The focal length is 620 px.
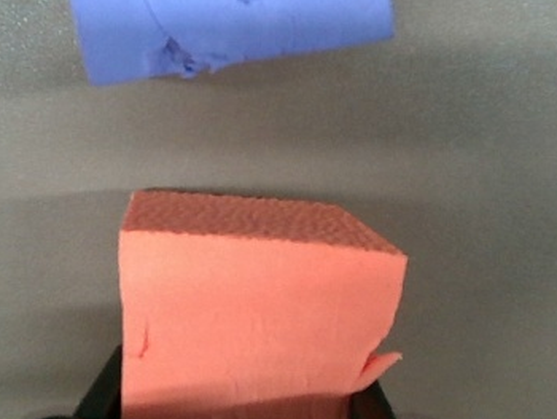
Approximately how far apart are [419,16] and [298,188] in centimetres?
6.3

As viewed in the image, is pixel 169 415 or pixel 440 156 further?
pixel 440 156

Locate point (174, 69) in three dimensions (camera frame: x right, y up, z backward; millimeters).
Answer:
(-21, 29, -124)

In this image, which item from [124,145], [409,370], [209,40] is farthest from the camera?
[409,370]

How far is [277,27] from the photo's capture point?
120mm

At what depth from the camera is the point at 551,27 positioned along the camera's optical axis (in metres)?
0.186

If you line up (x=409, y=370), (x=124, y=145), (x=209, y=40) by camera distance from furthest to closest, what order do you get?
1. (x=409, y=370)
2. (x=124, y=145)
3. (x=209, y=40)

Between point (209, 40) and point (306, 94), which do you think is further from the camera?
point (306, 94)

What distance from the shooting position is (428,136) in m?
0.190

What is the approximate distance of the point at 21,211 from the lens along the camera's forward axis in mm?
181

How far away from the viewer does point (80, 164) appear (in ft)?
0.590

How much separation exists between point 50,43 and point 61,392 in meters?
0.107

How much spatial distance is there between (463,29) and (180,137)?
91 millimetres

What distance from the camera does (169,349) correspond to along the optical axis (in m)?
0.132

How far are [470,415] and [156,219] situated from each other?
0.456ft

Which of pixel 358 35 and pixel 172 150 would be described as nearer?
pixel 358 35

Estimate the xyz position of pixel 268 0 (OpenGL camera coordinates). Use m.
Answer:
(-0.002, 0.041, -0.118)

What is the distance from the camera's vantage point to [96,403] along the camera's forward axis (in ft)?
0.447

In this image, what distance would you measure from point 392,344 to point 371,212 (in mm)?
46

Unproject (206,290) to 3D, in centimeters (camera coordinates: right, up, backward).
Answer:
(-1.5, -1.7, -13.0)

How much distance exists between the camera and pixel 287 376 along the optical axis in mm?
138

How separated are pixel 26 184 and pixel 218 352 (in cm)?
8.5

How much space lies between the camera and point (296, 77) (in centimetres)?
18.1
